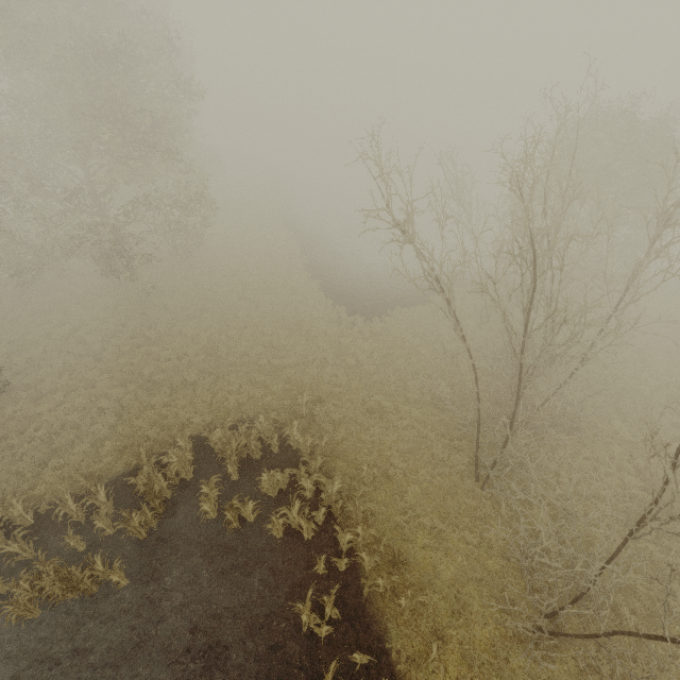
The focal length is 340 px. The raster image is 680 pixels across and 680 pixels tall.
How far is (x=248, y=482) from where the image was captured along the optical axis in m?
13.4

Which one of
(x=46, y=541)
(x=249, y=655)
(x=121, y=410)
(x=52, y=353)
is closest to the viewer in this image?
(x=249, y=655)

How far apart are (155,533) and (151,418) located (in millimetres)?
5340

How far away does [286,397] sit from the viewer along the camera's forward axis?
16.4 m

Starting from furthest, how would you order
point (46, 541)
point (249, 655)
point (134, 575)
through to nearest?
point (46, 541)
point (134, 575)
point (249, 655)

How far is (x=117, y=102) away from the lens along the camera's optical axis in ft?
54.4

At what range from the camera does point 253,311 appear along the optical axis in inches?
880

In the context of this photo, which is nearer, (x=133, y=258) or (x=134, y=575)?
(x=134, y=575)

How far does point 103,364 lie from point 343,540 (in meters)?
15.4

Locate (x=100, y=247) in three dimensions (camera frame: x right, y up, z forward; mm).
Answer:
(-13829, 5366, 19625)

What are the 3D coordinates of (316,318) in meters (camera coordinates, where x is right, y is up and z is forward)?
(-1.53, 1.40, 21.81)

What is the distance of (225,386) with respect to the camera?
17.0 meters

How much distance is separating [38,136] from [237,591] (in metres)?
26.9

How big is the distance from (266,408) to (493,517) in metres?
10.4

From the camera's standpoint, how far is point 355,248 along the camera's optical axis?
31.1m

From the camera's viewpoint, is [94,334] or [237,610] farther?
[94,334]

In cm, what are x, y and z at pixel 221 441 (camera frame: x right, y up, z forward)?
(-448, -383, 1284)

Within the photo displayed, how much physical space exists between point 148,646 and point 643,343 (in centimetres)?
2647

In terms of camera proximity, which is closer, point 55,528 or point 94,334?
point 55,528

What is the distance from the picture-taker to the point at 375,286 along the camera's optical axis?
25578mm
